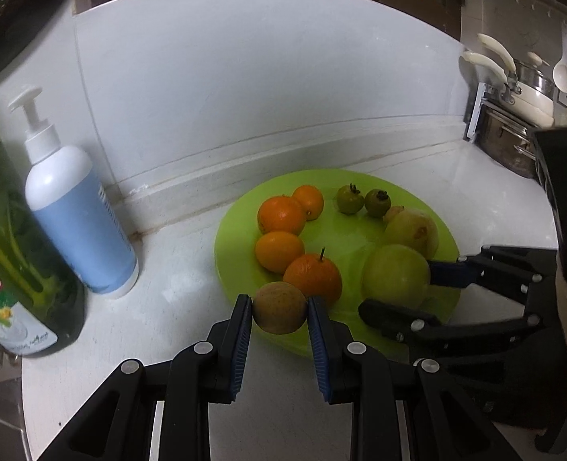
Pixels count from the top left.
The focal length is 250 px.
Q1. What depth does the camera see the point at x=142, y=140 at, in inches?
A1. ~7.9 inches

Q2. How much distance separates the camera from the point at x=136, y=330, in inches?
A2. ~6.3 inches

Q3. Report the depth difference of the point at x=327, y=126 with respect to the point at x=378, y=217. Answer in inches.
A3. ~2.4 inches

Q4. What's the range from the camera to the point at x=426, y=236, in inches?
A4. ~6.4 inches

Q5. Measure the point at x=327, y=126 to the point at x=351, y=224, straight line. Answer in inches.
A5. ~5.6 inches

Q6. How far does the camera sit from the point at x=351, y=224, in inches?
A6. ~9.3 inches

Q7. Work out how far the point at x=277, y=188 is from the camera's viewpoint. Answer in inches.
A7. ~10.3 inches

